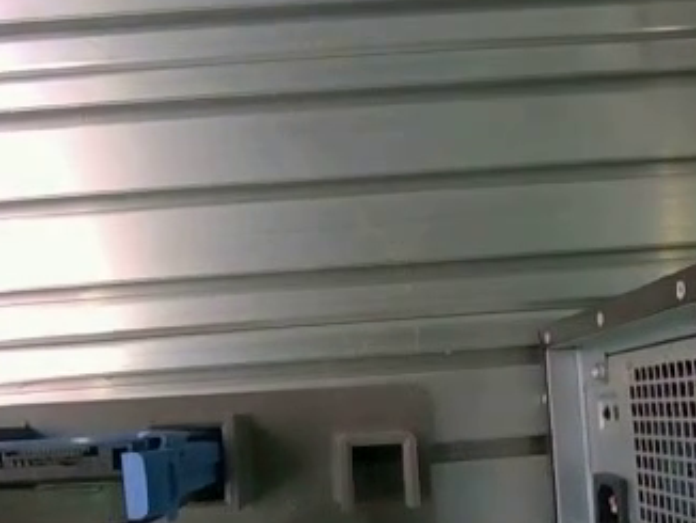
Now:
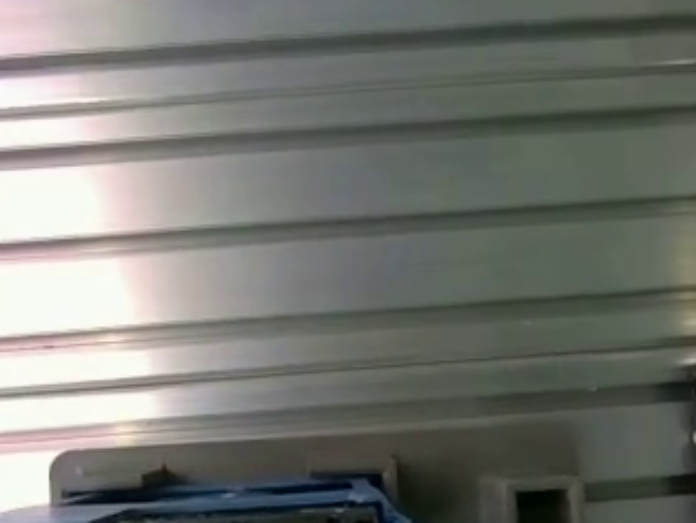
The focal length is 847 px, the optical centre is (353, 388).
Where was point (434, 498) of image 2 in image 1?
[288, 456]
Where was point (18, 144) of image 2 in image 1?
out of view
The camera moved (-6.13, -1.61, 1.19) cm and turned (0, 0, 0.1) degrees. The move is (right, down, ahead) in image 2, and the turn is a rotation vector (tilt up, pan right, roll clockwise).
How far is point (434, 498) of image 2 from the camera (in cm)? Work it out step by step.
Match in image 1: (288, 456)
Lens distortion: small
Without the rotation = (288, 456) rotated by (0, 0, -0.1) degrees = (288, 456)
Shift in x = 288 − 434 = -146 px
Pixels from centre = 288 − 353 = -65 px
Depth = (focal length × move right − pixels from centre × move ahead) / shift = (847 × (-6.13) − (-65) × 1.19) / (-146) = (-5192.11 − (-77.35)) / (-146) = -5114.76 / (-146) = 35.0 cm
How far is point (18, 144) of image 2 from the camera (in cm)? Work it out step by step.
Match in image 1: out of view, so can't triangulate
Depth by eye ≈ 35.6 cm
